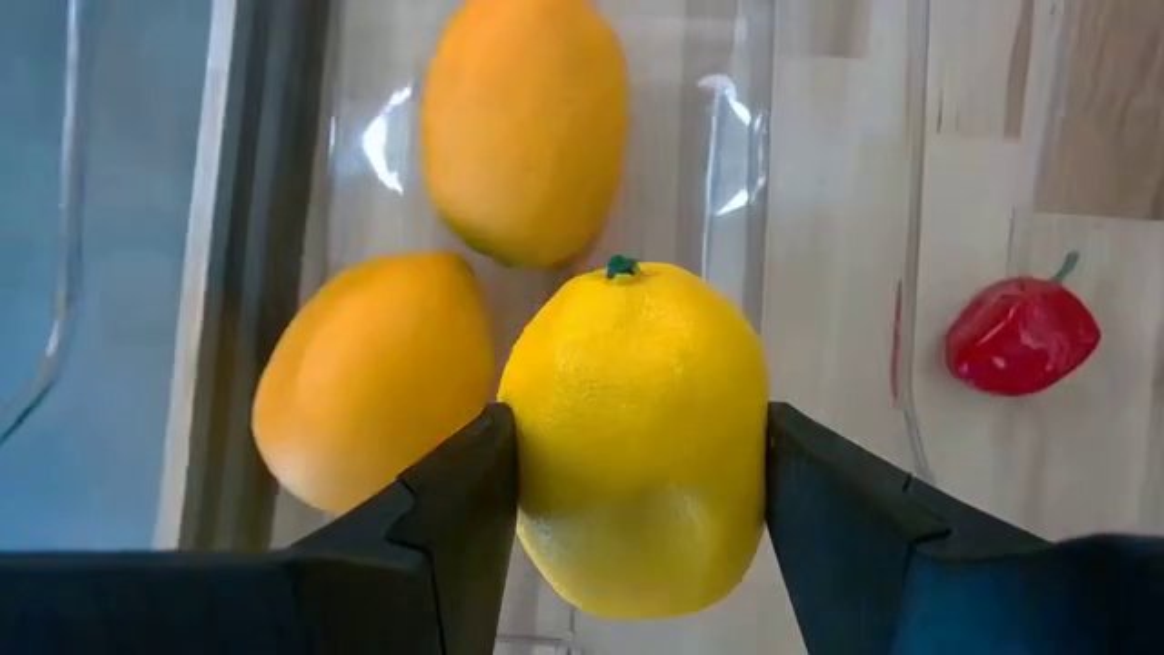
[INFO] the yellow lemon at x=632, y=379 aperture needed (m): 0.039
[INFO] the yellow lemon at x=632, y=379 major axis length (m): 0.058
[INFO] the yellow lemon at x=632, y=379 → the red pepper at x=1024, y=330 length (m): 0.125
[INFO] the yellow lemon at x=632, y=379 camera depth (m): 0.087
